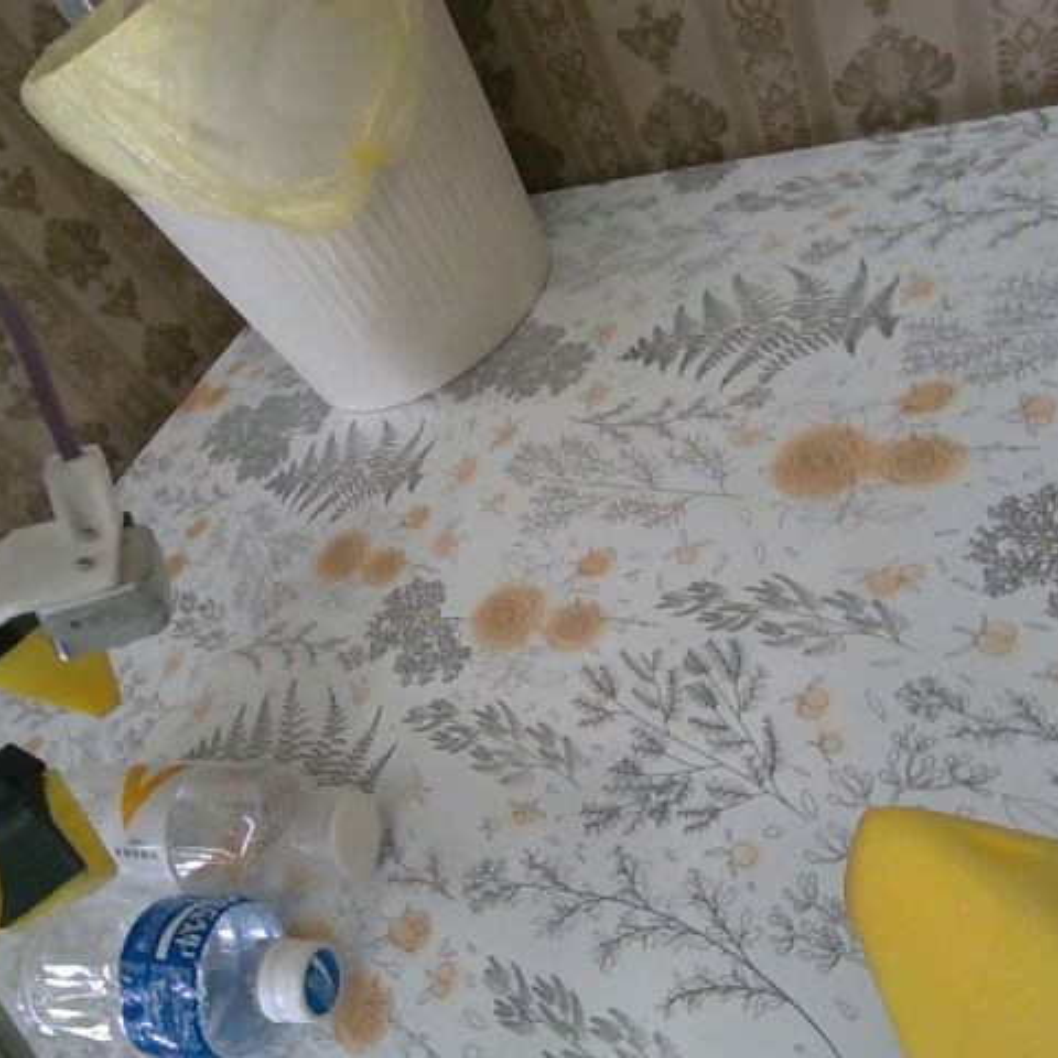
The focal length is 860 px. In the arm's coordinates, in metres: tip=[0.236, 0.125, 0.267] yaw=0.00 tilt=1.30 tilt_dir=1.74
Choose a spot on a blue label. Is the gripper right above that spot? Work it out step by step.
Blue label: at (157, 970)
Going straight down, the gripper lands: below the image
Offset right in the image ≈ -0.233 m
Offset up in the image ≈ 0.089 m
Image right, in the arm's axes = (cos(yaw), sin(yaw)) = (cos(0.00), sin(0.00)) = (1.000, 0.000)
Image up, in the arm's axes = (-sin(yaw), cos(yaw)) = (0.000, 1.000)
Move = offset right · image right + offset up · image up = -0.233 · (1.000, 0.000) + 0.089 · (0.000, 1.000) = (-0.233, 0.089) m
Target = tip + move = (0.236, 0.125) + (-0.233, 0.089) = (0.003, 0.214) m
Distance to move = √((-0.233)² + 0.089²) = 0.249 m
Lined up (within 0.02 m)? 0.249 ≥ 0.02, so no
